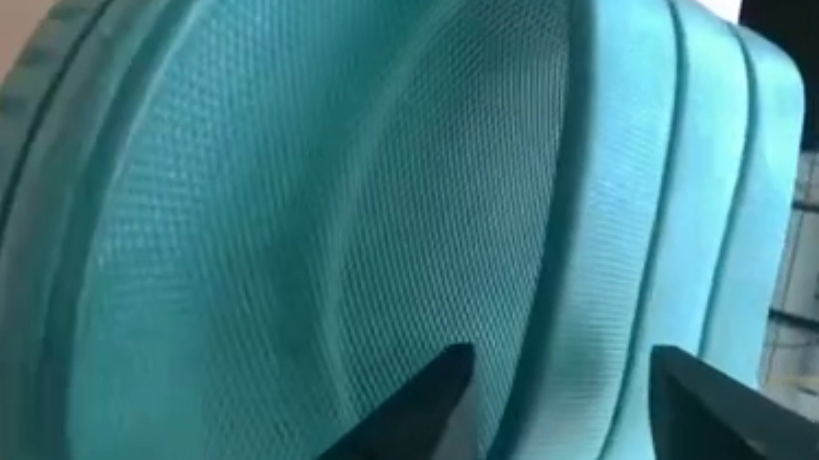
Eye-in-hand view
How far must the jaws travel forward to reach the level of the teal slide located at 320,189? Around 5 mm forward.
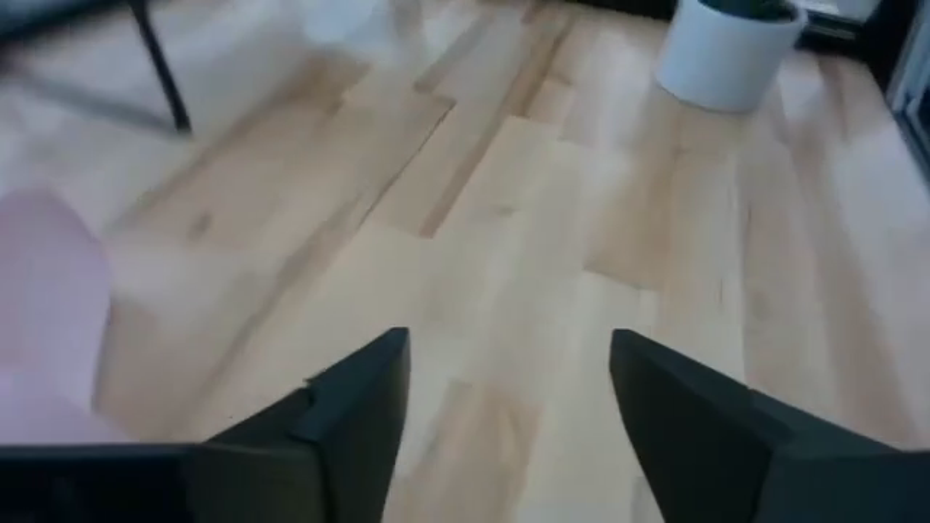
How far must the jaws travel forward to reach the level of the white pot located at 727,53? Around 323 mm forward.
